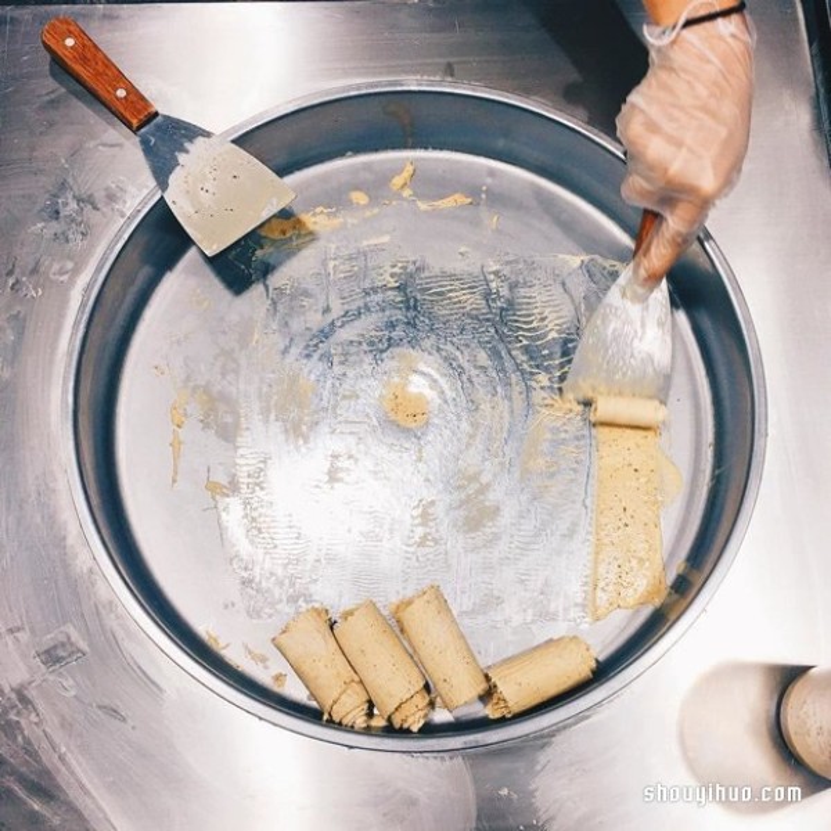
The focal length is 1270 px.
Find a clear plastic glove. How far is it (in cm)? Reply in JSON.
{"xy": [687, 135], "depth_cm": 80.4}
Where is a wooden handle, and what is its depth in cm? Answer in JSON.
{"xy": [96, 71], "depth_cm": 95.1}
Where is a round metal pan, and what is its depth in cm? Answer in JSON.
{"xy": [394, 405], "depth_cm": 96.0}
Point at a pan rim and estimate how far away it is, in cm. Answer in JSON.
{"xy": [438, 738], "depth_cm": 86.6}
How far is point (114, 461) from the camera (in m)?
0.953
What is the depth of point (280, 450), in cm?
94.9
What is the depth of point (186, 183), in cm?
93.2
